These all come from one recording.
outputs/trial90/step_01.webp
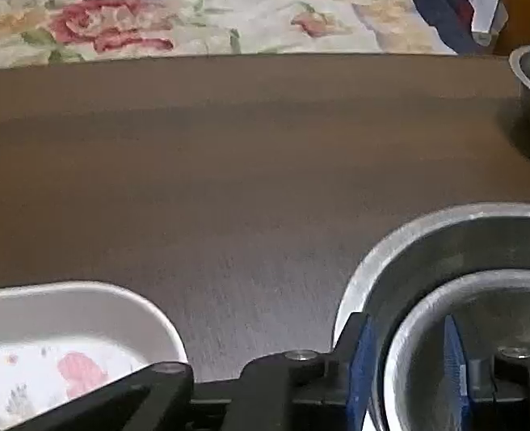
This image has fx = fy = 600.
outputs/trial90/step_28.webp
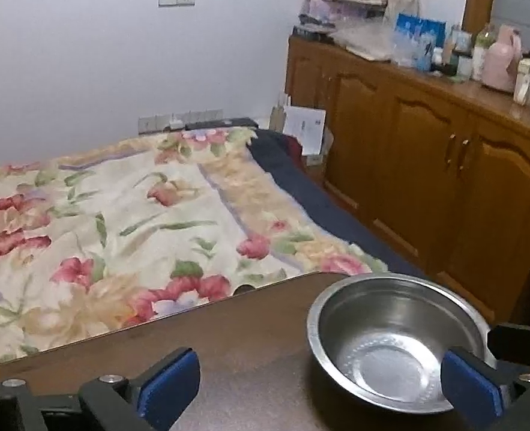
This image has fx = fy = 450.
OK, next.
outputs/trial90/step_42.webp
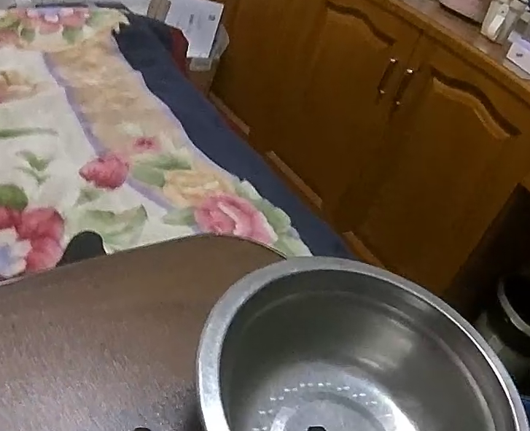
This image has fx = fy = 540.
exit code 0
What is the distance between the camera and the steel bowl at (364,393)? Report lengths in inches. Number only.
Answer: 8.3
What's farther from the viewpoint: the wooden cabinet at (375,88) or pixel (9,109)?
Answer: wooden cabinet at (375,88)
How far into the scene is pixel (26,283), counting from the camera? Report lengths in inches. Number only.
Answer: 8.5
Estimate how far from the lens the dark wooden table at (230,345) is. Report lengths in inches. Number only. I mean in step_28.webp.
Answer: 12.8
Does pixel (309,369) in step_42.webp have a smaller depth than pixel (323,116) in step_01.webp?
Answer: Yes.
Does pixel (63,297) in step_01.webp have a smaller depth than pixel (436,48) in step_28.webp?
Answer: Yes.
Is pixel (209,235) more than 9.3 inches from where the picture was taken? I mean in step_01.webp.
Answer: Yes.
